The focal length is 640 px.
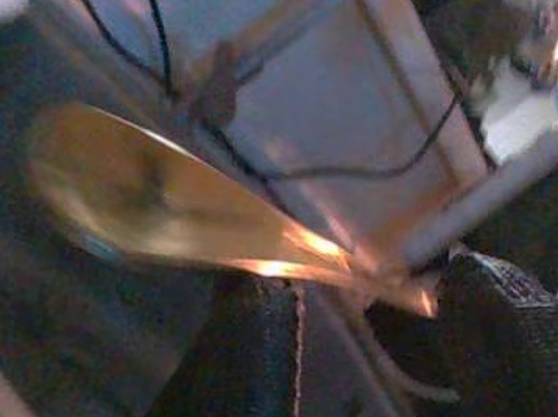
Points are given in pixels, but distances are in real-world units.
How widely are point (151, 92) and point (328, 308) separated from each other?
270 millimetres

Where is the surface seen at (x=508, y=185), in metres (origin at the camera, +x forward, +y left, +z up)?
(0.626, -0.233, 0.022)

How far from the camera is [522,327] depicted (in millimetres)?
72

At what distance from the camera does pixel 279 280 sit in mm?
92

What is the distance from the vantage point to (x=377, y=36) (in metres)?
0.628

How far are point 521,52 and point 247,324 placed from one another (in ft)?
1.344

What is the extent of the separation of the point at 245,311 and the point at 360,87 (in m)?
0.638

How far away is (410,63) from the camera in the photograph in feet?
2.118

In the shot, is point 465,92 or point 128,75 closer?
point 128,75

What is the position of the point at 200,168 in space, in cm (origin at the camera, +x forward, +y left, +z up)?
(13.3, 1.6, 0.8)

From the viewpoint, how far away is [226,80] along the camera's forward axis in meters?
0.507

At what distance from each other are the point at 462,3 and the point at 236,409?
2.105 ft

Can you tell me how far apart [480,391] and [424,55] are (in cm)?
60.4

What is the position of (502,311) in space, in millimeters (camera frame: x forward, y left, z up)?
(76, -28, -13)

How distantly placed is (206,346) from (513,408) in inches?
1.41

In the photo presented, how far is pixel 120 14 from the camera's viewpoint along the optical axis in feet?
1.748

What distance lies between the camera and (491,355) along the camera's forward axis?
0.245ft

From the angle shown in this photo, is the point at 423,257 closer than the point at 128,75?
No

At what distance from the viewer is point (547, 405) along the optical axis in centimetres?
6.3

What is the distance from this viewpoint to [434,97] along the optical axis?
0.684 meters
